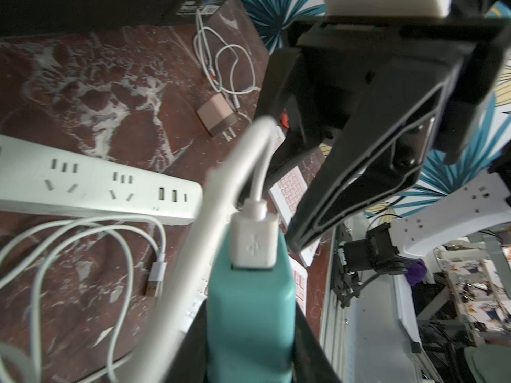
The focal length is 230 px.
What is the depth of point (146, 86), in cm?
28.2
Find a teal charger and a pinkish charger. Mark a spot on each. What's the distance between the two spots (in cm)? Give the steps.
Teal charger: pixel (251, 309), depth ~ 6.3 cm
Pinkish charger: pixel (217, 115), depth ~ 32.1 cm
Gap across the image ~ 12.1 cm
Depth gap = 32.1 - 6.3 = 25.8 cm
Total distance = sqrt(gap across the image**2 + depth gap**2) = sqrt(12.1**2 + 25.8**2) = 28.5 cm
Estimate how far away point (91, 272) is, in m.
0.184
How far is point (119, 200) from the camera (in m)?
0.192
